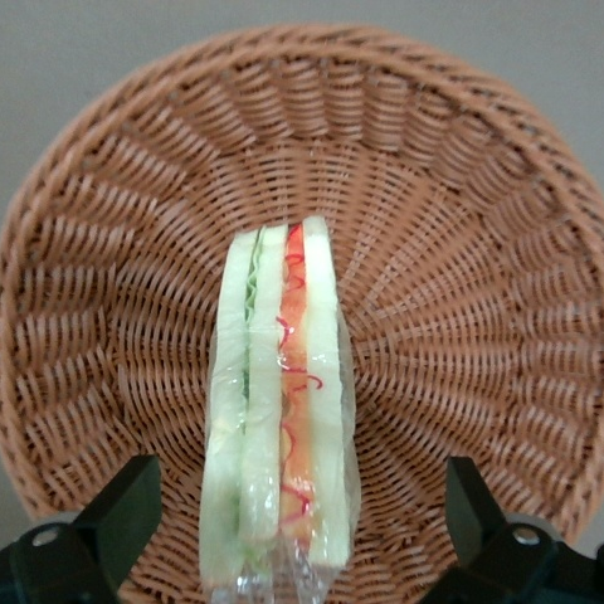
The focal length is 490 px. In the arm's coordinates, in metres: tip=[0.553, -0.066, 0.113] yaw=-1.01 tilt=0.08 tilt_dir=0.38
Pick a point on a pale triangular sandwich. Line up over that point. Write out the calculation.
Pale triangular sandwich: at (281, 415)
Where the gripper would land: (307, 464)
Error right in the picture ≈ -0.009 m
Error up in the picture ≈ 0.015 m
Picture right, in the arm's axes = (cos(yaw), sin(yaw)) = (cos(-1.01), sin(-1.01)) = (0.532, -0.847)
Picture up, in the arm's axes = (-sin(yaw), cos(yaw)) = (0.847, 0.532)
Move = error right × picture right + error up × picture up = -0.009 × (0.532, -0.847) + 0.015 × (0.847, 0.532) = (0.008, 0.016) m
Target = tip + move = (0.553, -0.066) + (0.008, 0.016) = (0.561, -0.050) m
Length of the move = √(0.008² + 0.016²) = 0.018 m
Lined up to begin with (within 0.02 m)? 0.018 < 0.02, so yes
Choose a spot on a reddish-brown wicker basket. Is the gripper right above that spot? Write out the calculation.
Reddish-brown wicker basket: at (492, 303)
Where the gripper would land: (307, 464)
Error right in the picture ≈ 0.093 m
Error up in the picture ≈ 0.046 m
Picture right, in the arm's axes = (cos(yaw), sin(yaw)) = (cos(-1.01), sin(-1.01)) = (0.532, -0.847)
Picture up, in the arm's axes = (-sin(yaw), cos(yaw)) = (0.847, 0.532)
Move = error right × picture right + error up × picture up = 0.093 × (0.532, -0.847) + 0.046 × (0.847, 0.532) = (0.088, -0.054) m
Target = tip + move = (0.553, -0.066) + (0.088, -0.054) = (0.641, -0.120) m
Length of the move = √(0.088² + (-0.054)²) = 0.103 m
Lined up (within 0.02 m)? 0.103 ≥ 0.02, so no
